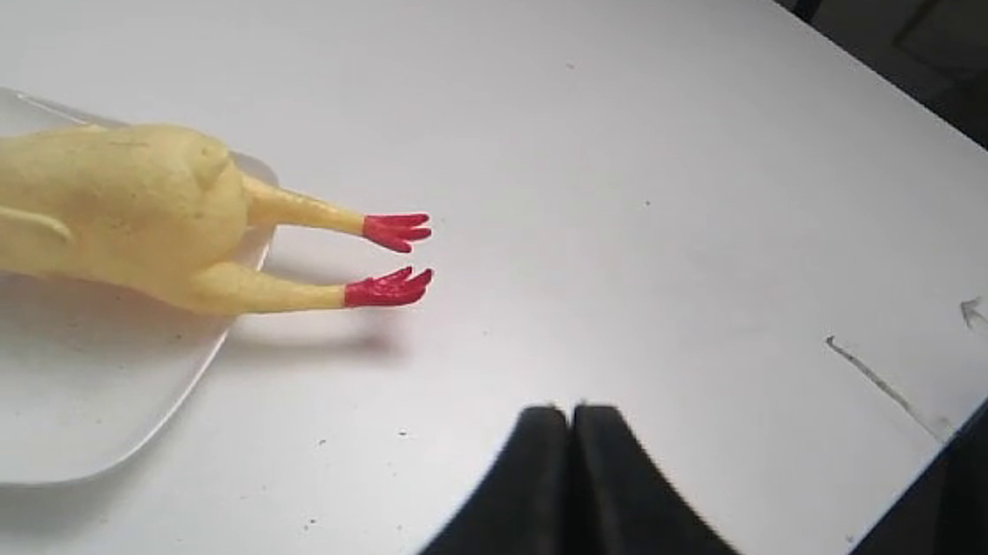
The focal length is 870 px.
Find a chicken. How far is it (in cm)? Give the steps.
Location: (144, 207)
Opposite edges: (193, 312), (228, 151)
Span in pixels = √((228 − 193)² + (312 − 151)²) = 165 px
Actual span ≈ 7.3 cm
Distance from the camera = focal length × actual span ÷ span in pixels = 870 × 7.3 ÷ 165 = 38.5 cm
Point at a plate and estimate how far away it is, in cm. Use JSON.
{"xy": [99, 361], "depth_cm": 39.0}
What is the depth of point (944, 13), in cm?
276.3
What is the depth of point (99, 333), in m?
0.398
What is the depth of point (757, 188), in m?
0.653
